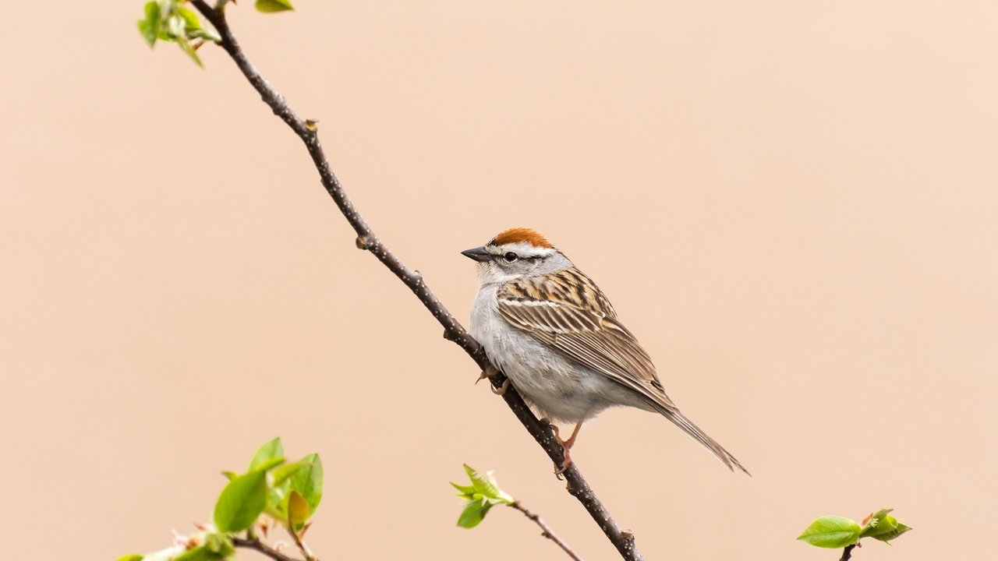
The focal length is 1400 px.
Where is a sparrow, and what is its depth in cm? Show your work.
Location: (563, 340)
Opposite edges: (467, 249), (747, 471)
Apparent span = √((747 - 467)² + (471 - 249)²) = 357 px
Real span ≈ 13.0 cm
Depth = focal length × real span / apparent span = 1400 × 13.0 / 357 = 51.0 cm
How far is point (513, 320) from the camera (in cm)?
51.2
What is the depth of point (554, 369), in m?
0.50
